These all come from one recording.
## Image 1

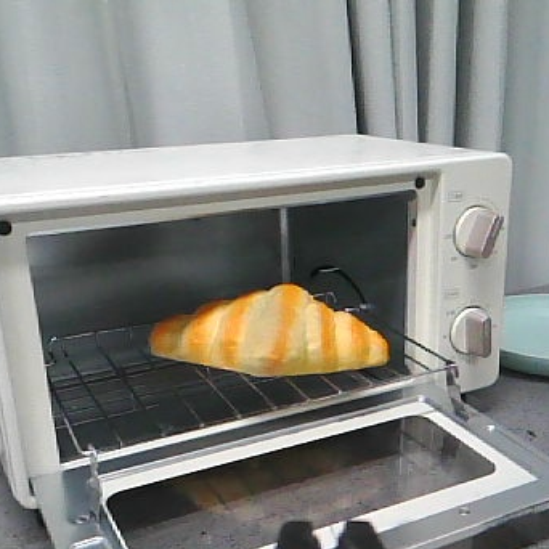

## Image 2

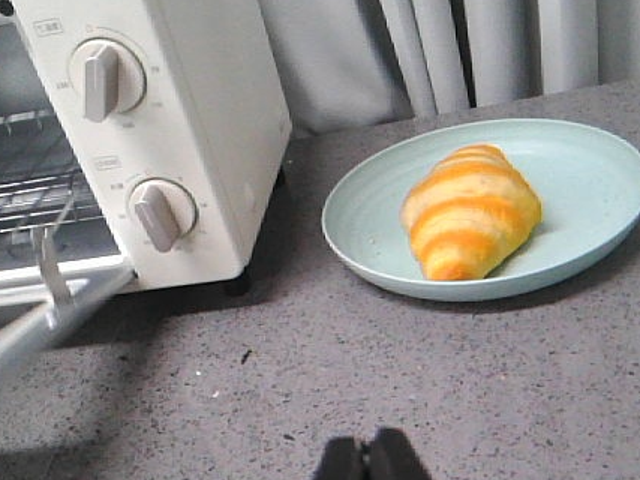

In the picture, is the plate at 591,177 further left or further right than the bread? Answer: right
